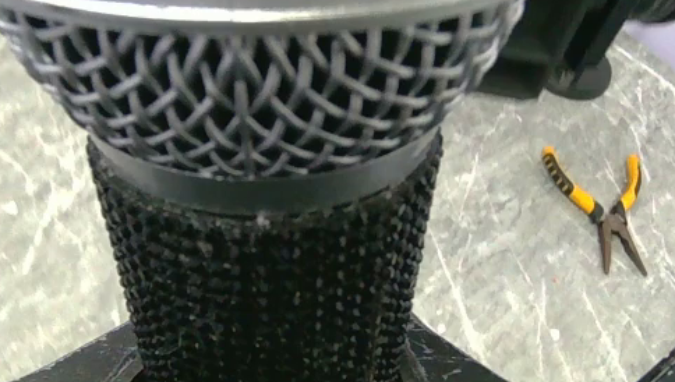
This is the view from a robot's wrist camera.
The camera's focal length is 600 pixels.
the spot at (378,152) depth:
6.4 cm
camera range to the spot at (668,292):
59.4 cm
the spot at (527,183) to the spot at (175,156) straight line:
62.4 cm
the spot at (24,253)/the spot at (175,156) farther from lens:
the spot at (24,253)
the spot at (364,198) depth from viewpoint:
6.8 cm
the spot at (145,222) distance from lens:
6.7 cm
